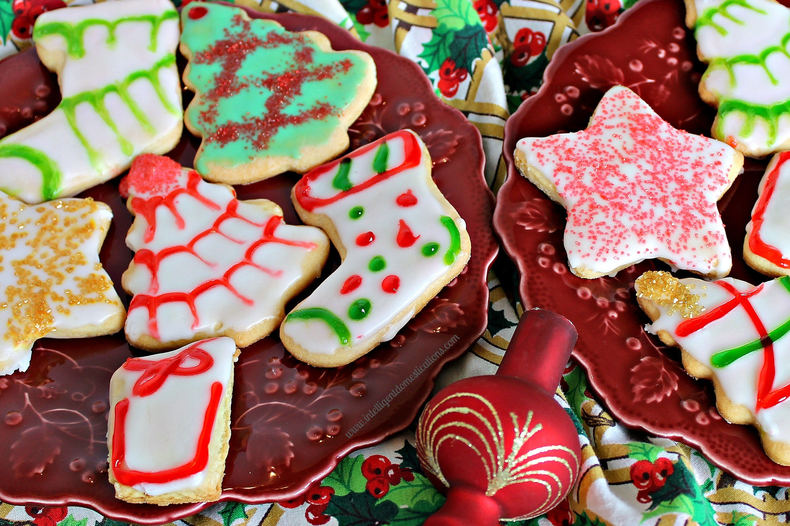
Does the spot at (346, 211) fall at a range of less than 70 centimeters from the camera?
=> Yep
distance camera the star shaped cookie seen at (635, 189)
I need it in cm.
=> Roughly 35.0 centimeters
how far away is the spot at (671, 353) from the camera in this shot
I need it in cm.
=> Roughly 33.9 centimeters
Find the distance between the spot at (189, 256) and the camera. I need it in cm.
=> Roughly 34.2 centimeters
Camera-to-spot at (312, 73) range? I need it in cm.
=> Roughly 37.7 centimeters
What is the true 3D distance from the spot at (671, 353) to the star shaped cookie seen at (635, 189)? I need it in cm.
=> Roughly 5.6 centimeters
